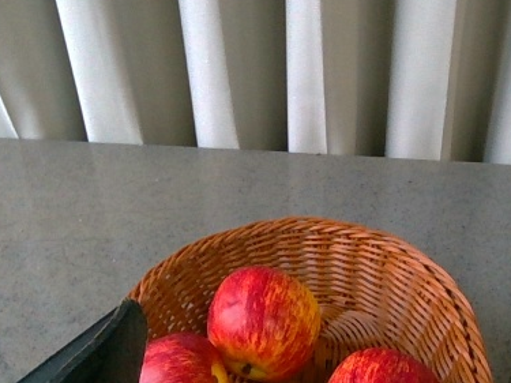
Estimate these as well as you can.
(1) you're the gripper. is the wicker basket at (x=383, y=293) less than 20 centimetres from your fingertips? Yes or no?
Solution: no
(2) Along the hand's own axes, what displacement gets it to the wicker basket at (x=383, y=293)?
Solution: right by 4.7 centimetres; down by 19.8 centimetres; forward by 25.0 centimetres
